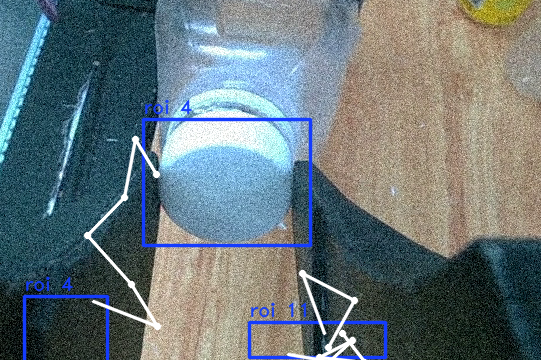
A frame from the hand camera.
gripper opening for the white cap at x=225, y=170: 3.6 centimeters
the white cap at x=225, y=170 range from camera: 13.5 centimeters
